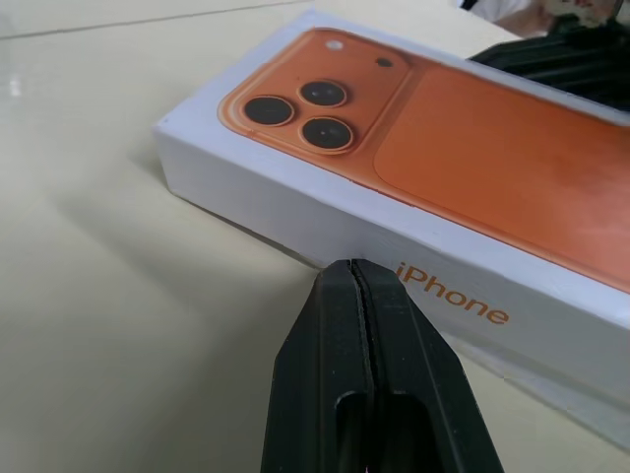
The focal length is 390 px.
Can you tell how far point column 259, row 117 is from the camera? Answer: 10.6 centimetres
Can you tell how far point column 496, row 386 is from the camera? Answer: 10.6 centimetres
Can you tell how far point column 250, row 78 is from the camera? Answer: 11.8 centimetres
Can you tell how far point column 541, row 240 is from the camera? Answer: 8.8 centimetres
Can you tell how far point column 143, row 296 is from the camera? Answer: 10.1 centimetres
